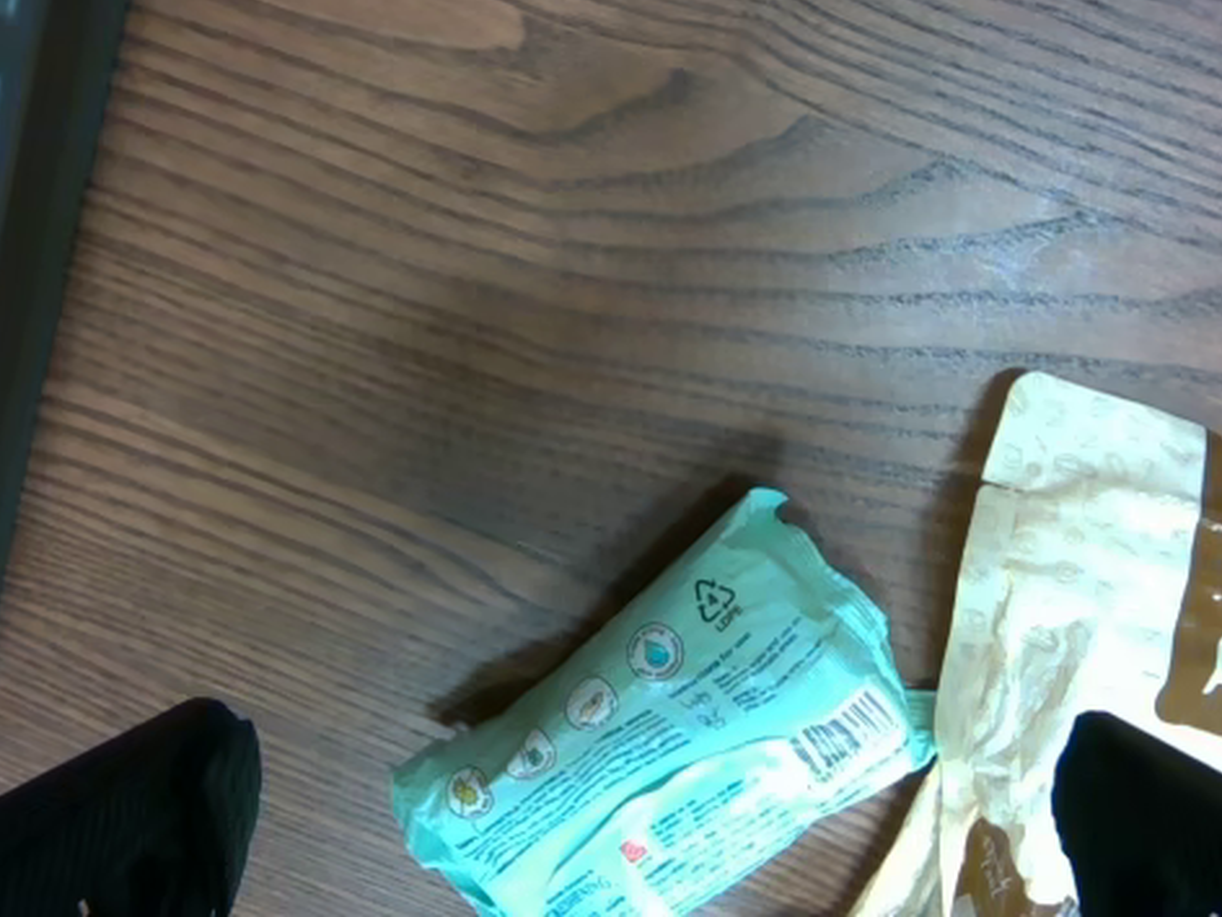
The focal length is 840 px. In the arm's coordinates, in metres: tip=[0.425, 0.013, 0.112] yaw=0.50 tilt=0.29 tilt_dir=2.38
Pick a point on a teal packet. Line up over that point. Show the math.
Teal packet: pixel (726, 718)
Where the gripper would land: (683, 505)
Gap right in the image ≈ 0.012 m
Gap up in the image ≈ -0.044 m
Image right, in the arm's axes = (cos(yaw), sin(yaw)) = (cos(0.50), sin(0.50)) = (0.878, 0.479)
Image up, in the arm's axes = (-sin(yaw), cos(yaw)) = (-0.479, 0.878)
Move = gap right × image right + gap up × image up = 0.012 × (0.878, 0.479) + (-0.044) × (-0.479, 0.878) = (0.032, -0.033) m
Target = tip + move = (0.425, 0.013) + (0.032, -0.033) = (0.457, -0.020) m
Distance to move = √(0.032² + (-0.033)²) = 0.046 m
Lined up already (within 0.02 m)? 0.046 ≥ 0.02, so no
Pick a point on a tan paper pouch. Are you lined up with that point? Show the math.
Tan paper pouch: pixel (1207, 597)
Where the gripper would land: (683, 505)
Gap right in the image ≈ 0.109 m
Gap up in the image ≈ -0.008 m
Image right, in the arm's axes = (cos(yaw), sin(yaw)) = (cos(0.50), sin(0.50)) = (0.878, 0.479)
Image up, in the arm's axes = (-sin(yaw), cos(yaw)) = (-0.479, 0.878)
Move = gap right × image right + gap up × image up = 0.109 × (0.878, 0.479) + (-0.008) × (-0.479, 0.878) = (0.100, 0.045) m
Target = tip + move = (0.425, 0.013) + (0.100, 0.045) = (0.525, 0.058) m
Distance to move = √(0.100² + 0.045²) = 0.110 m
Lined up (within 0.02 m)? 0.110 ≥ 0.02, so no
